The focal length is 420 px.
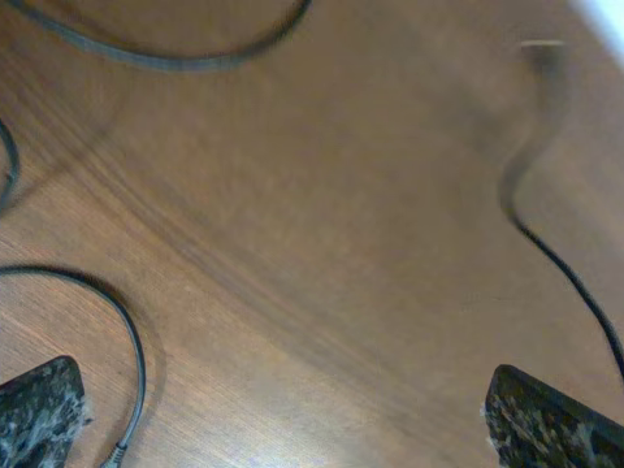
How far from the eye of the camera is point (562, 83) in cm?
40.8

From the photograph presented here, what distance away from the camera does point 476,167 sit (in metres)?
0.385

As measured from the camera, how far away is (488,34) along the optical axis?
1.251ft

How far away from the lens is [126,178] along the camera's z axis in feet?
0.984

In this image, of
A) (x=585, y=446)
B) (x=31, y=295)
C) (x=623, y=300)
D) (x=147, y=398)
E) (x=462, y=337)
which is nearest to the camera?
(x=585, y=446)

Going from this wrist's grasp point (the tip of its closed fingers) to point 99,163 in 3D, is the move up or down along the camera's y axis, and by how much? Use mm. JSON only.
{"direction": "up", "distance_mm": 85}

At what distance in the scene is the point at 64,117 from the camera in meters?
0.285

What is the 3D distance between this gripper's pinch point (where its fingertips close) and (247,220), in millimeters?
241

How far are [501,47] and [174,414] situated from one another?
16.46 inches

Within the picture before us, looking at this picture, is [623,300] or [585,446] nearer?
[585,446]

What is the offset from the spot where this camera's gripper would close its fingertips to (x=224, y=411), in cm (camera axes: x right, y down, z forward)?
(-6.4, 10.7, 23.5)

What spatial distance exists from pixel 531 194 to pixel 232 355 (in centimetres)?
30.9

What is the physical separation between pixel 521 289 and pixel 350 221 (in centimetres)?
18.7

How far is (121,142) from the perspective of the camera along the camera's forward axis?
0.976ft

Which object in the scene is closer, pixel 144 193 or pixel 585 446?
pixel 585 446

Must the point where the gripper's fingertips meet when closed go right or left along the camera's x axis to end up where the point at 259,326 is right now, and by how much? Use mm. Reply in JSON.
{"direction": "left", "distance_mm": 37}

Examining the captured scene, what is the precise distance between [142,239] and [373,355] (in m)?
0.213

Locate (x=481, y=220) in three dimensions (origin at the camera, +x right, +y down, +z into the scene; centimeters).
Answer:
(15.4, -1.2, 39.0)

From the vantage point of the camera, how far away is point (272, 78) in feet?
1.072

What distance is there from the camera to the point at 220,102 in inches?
12.45

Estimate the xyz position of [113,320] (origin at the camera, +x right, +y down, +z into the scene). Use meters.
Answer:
(-0.146, 0.063, 0.302)

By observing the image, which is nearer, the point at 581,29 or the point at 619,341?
the point at 581,29

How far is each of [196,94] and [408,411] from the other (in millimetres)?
321

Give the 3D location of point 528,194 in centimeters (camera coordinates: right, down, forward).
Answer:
(20.2, -3.7, 40.3)

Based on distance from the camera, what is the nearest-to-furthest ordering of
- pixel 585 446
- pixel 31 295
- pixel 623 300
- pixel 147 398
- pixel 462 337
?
1. pixel 585 446
2. pixel 31 295
3. pixel 147 398
4. pixel 462 337
5. pixel 623 300

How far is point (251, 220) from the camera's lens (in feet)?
1.077

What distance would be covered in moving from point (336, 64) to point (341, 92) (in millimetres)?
23
